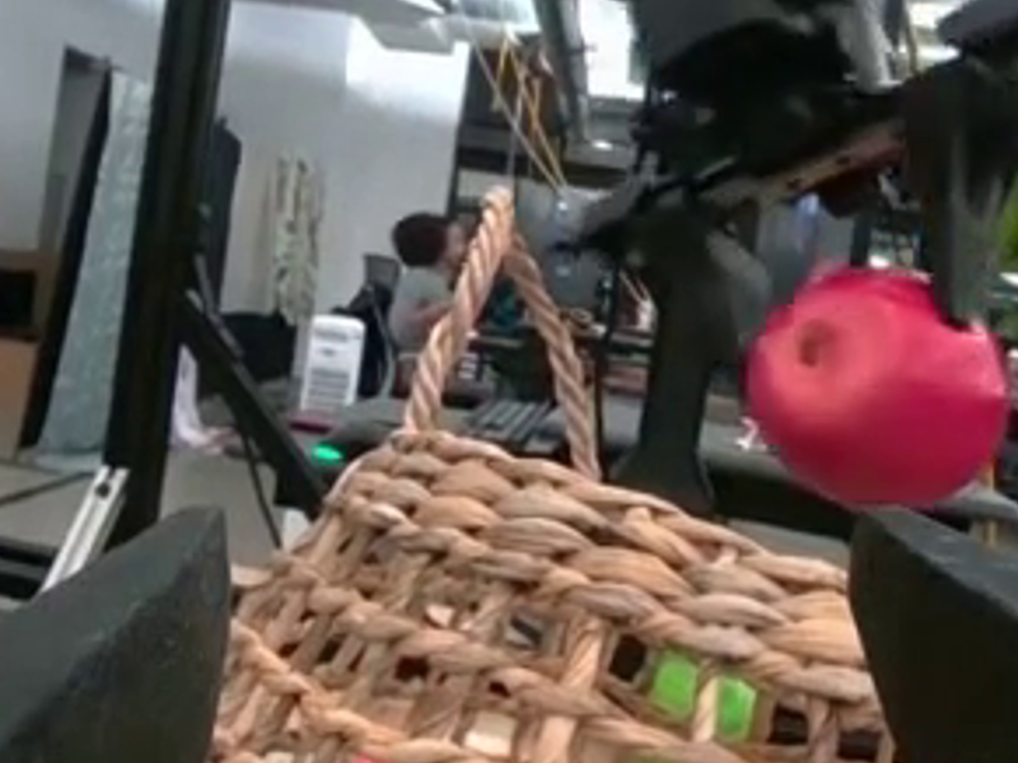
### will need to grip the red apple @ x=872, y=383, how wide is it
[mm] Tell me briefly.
Width-wise, the red apple @ x=872, y=383 comes in at 80 millimeters.

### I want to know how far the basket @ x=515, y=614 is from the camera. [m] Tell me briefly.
Relative to the camera, the basket @ x=515, y=614 sits at a depth of 0.232 meters.

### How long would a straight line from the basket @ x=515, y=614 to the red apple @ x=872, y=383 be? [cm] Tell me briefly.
Measured point to point, the basket @ x=515, y=614 and the red apple @ x=872, y=383 are 17.0 centimeters apart.

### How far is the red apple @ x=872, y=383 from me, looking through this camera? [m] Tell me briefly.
In this image, the depth of the red apple @ x=872, y=383 is roughly 0.348 meters.

